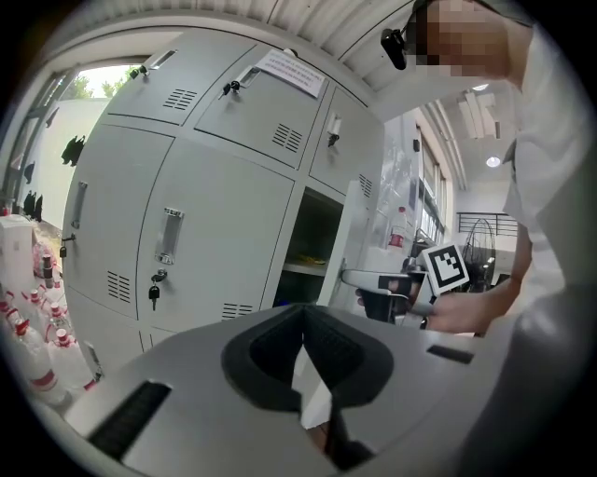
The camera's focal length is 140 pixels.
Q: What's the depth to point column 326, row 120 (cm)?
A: It's roughly 35.8 cm from the lens.
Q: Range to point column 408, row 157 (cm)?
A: 74.3 cm or so.
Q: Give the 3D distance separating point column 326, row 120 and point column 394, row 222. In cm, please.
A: Straight line: 51.2 cm.
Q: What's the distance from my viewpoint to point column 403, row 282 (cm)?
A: Somewhere near 17.3 cm.
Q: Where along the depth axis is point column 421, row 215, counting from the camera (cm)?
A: About 223.1 cm from the camera.
